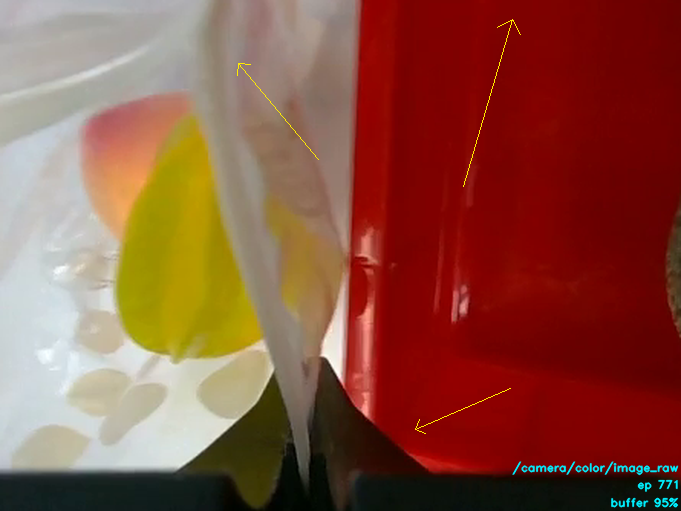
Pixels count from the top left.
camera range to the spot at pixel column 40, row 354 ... 36.4 cm.
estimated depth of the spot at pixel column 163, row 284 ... 20.5 cm.
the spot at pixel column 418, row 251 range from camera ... 22.9 cm.
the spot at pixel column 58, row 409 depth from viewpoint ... 36.7 cm.
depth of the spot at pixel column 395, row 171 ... 19.9 cm.
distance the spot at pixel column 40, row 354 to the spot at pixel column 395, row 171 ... 27.9 cm.
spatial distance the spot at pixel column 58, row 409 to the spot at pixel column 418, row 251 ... 27.0 cm.
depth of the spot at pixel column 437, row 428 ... 21.1 cm.
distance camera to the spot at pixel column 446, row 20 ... 22.1 cm.
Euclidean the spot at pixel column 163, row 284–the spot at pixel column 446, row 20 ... 13.7 cm.
